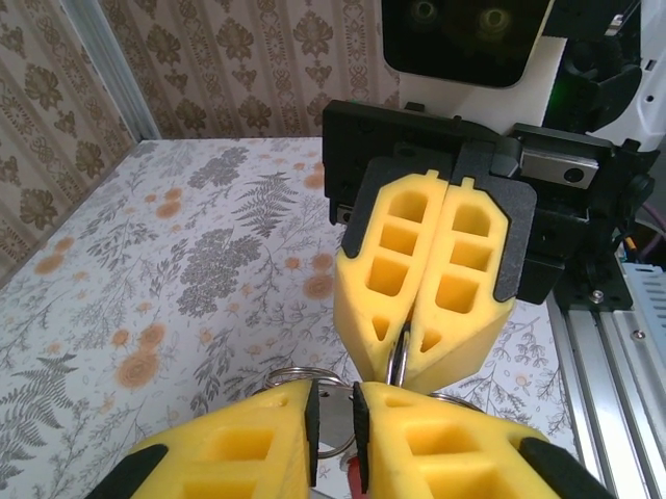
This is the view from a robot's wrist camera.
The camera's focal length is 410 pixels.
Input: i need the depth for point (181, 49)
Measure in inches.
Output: 28.7 inches.
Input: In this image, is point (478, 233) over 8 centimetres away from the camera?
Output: Yep.
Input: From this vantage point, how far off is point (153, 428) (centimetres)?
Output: 39.0 centimetres.
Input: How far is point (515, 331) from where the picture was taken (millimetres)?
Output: 416 millimetres.
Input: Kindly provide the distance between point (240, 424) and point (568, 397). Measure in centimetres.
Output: 38.6 centimetres.
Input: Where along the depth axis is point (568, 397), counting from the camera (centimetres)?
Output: 36.5 centimetres.
